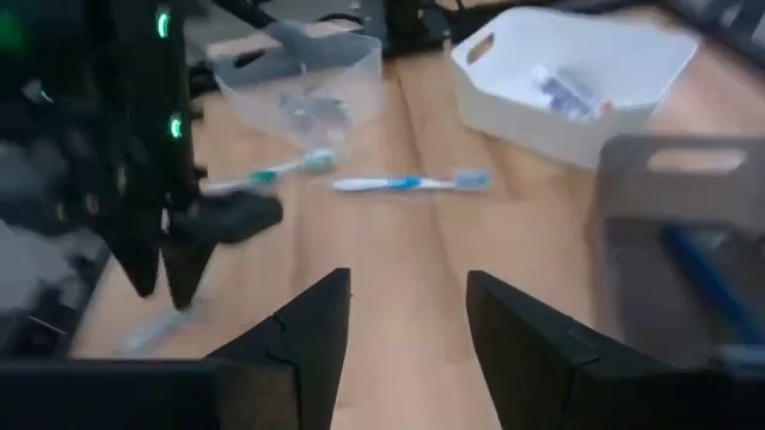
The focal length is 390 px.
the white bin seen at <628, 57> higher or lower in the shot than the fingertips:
Higher
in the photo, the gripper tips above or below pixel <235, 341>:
Above
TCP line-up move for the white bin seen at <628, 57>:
Right: 24.6cm / up: 7.0cm
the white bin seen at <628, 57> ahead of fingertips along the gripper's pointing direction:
33.4cm
